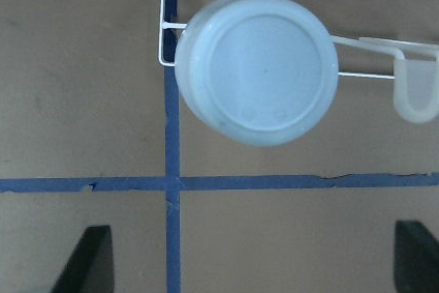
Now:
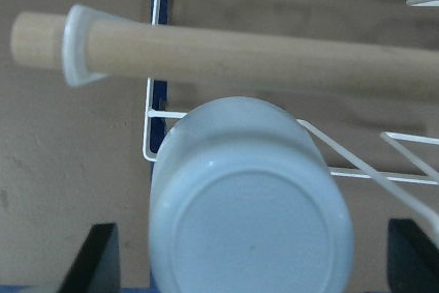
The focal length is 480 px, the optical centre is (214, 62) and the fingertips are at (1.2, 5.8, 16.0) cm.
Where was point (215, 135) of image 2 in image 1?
out of view
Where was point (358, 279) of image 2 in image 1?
[340, 163]
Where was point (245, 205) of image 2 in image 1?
[261, 40]
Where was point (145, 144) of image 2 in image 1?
[160, 52]
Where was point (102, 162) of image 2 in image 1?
[123, 69]
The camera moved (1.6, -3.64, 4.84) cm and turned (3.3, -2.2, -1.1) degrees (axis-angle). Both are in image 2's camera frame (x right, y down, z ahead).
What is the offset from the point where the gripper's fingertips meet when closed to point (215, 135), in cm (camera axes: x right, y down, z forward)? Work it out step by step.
Same point in image 1: out of view, so can't triangulate
Estimated depth ≈ 14.3 cm
Right of the camera = (x − centre x) × depth / focal length = (215 − 214) × 14.3 / 480 = 0.0 cm
Down from the camera = (y − centre y) × depth / focal length = (135 − 62) × 14.3 / 480 = 2.2 cm
From the fingertips = (right, down, depth) − fingertips = (0.0, 2.2, 14.3) − (1.2, 5.8, 16.0) = (-1.2, -3.6, -1.7) cm
If I closed now, would that point be between the fingertips? no
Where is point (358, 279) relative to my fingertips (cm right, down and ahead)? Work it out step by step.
Same point in image 1: (340, 163)
Lens distortion: small
Without the rotation = (340, 163) rotated by (-3.3, 2.2, 1.1) degrees = (360, 196)
Shift in y = 196 − 279 = -83 px
Pixels from centre = 196 − 62 = 134 px
Depth = (focal length × move down − pixels from centre × move ahead) / shift = (480 × (-3.64) − 134 × 4.84) / (-83) = (-1747.2 − 648.56) / (-83) = -2395.76 / (-83) = 28.9 cm
Right of the camera = (x − centre x) × depth / focal length = (358 − 214) × 28.9 / 480 = 8.7 cm
Down from the camera = (y − centre y) × depth / focal length = (279 − 62) × 28.9 / 480 = 13.1 cm
From the fingertips = (right, down, depth) − fingertips = (8.7, 13.1, 28.9) − (1.2, 5.8, 16.0) = (7.5, 7.3, 12.9) cm
If I closed now, would that point be between the fingertips? no
